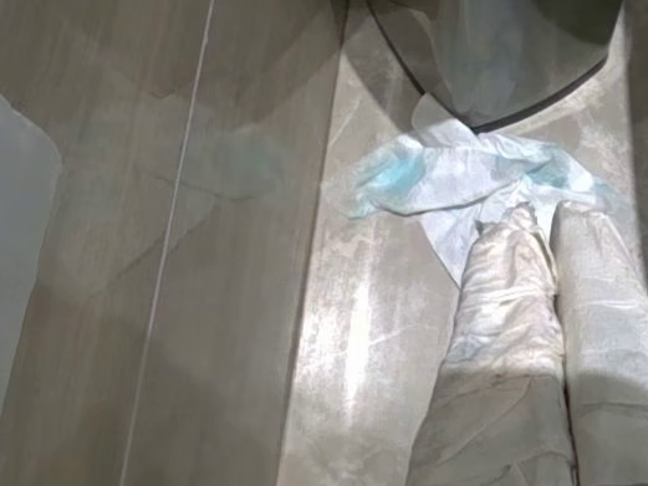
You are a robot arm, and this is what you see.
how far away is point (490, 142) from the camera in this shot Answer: 69.4cm
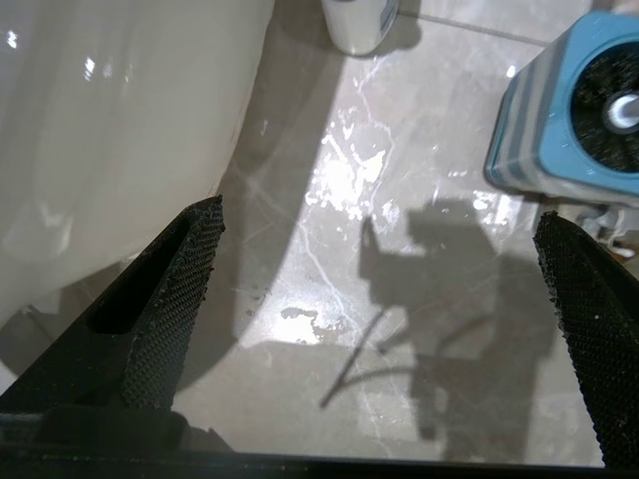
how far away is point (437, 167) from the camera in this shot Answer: 43.5cm
